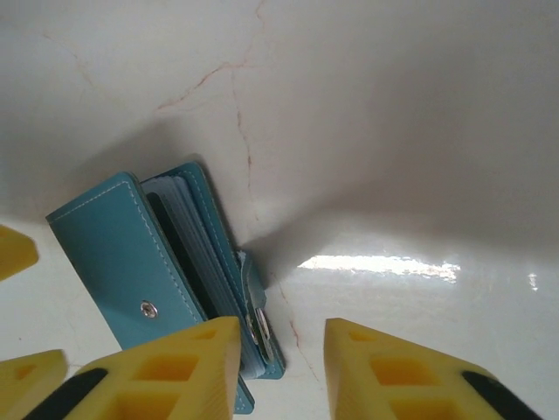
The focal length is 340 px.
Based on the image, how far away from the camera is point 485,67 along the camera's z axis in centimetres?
9.6

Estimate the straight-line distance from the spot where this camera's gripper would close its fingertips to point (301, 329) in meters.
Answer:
0.057

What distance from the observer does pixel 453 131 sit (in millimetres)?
104

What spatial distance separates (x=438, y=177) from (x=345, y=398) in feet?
0.243

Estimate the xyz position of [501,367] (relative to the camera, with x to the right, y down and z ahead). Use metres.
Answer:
(0.080, 0.056, 0.121)

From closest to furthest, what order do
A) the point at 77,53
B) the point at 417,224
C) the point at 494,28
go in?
the point at 494,28 → the point at 417,224 → the point at 77,53

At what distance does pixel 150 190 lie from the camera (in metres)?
0.135

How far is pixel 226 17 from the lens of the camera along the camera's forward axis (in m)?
0.118

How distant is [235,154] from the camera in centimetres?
13.3

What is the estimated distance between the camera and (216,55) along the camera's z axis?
124 millimetres

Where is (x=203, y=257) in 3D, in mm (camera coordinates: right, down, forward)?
(-30, 19, 139)

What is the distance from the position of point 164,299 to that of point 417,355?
0.311 feet

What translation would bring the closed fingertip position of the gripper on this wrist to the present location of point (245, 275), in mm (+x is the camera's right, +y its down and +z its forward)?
(-14, -7, 45)

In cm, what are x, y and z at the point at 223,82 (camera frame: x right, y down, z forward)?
(-2.0, -4.7, 12.6)

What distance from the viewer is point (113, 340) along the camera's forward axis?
0.647 ft

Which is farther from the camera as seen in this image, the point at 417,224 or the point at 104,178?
the point at 104,178

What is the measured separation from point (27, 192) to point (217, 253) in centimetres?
12.2

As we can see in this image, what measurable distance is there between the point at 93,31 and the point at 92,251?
0.090m

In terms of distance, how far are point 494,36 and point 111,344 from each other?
8.95 inches

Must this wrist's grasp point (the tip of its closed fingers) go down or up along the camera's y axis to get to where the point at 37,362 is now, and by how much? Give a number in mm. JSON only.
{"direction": "down", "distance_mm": 19}

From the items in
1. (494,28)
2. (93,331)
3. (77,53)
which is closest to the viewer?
(494,28)

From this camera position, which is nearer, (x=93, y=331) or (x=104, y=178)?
(x=104, y=178)

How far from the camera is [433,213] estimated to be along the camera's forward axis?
0.373ft

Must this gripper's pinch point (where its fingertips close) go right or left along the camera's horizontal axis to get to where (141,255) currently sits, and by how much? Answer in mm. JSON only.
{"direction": "left", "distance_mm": 53}

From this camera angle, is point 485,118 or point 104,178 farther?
point 104,178

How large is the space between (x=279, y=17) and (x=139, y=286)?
0.111 m

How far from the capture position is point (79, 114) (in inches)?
6.09
